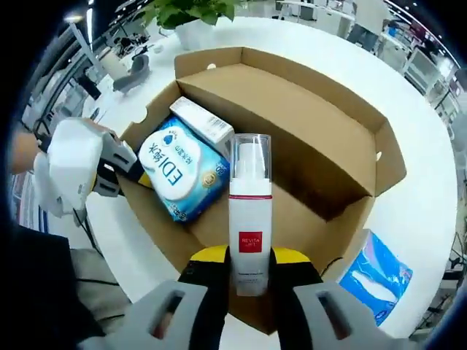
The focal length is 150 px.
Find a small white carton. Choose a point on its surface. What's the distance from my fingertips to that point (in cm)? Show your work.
Where the fingertips would meet: pixel (258, 241), depth ≈ 12.8 cm
Small white carton: pixel (203, 121), depth ≈ 17.6 cm
Forward = object depth - fingertip depth = 17.6 - 12.8 = 4.8 cm
Right of the fingertips ≈ -6.3 cm
Down from the fingertips ≈ -12.6 cm
Distance = √(forward² + right² + down²) = √(4.8² + (-6.3)² + (-12.6)²) = 14.9 cm
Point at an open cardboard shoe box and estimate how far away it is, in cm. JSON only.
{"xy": [342, 145], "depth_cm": 13.4}
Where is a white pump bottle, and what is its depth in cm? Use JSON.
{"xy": [249, 211], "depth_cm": 9.3}
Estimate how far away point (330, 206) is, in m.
0.17
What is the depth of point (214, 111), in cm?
18.3
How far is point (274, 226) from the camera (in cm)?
18.9
